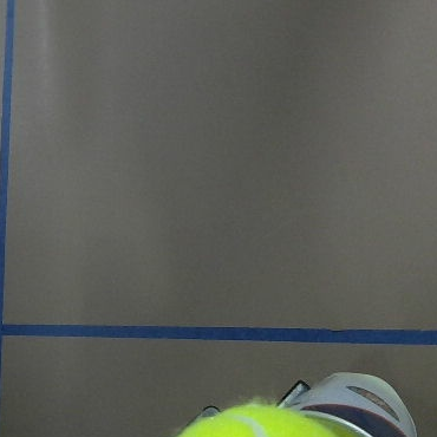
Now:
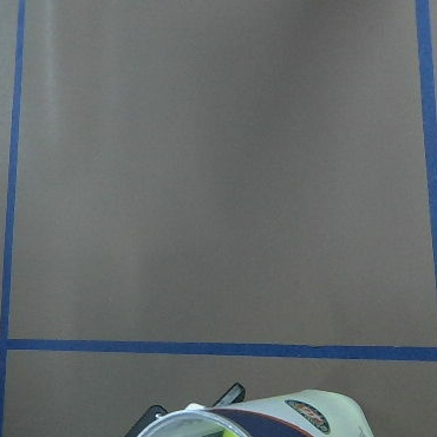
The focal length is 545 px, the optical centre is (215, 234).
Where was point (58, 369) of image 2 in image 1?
[59, 356]
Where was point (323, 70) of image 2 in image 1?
[344, 36]
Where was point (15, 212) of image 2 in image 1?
[9, 189]
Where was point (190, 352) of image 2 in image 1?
[202, 337]
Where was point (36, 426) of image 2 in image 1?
[35, 417]
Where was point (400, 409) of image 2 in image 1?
[429, 395]
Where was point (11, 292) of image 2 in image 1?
[6, 275]
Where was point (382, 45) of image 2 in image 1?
[408, 10]
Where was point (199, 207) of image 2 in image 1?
[210, 183]
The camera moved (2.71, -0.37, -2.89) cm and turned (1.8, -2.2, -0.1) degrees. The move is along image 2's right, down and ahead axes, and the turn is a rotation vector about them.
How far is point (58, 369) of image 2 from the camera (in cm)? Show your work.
In image 1: (59, 356)
Lens distortion: small
Corrected for the turn = (59, 356) rotated by (-1.8, 2.2, 0.1) degrees = (80, 373)
Shift in x = 80 - 58 = 22 px
Pixels from centre = 80 - 215 = -135 px
Depth = (focal length · move right - pixels from centre · move ahead) / shift = (545 · 2.71 - (-135) · (-2.89)) / 22 = (1476.95 - 390.15) / 22 = 1086.8 / 22 = 49.4 cm
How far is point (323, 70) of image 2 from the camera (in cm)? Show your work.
In image 1: (344, 36)
Lens distortion: small
Corrected for the turn = (344, 36) rotated by (-1.8, 2.2, 0.1) degrees = (365, 54)
Shift in x = 365 - 323 = 42 px
Pixels from centre = 365 - 215 = 150 px
Depth = (focal length · move right - pixels from centre · move ahead) / shift = (545 · 2.71 - 150 · (-2.89)) / 42 = (1476.95 - (-433.5)) / 42 = 1910.45 / 42 = 45.5 cm
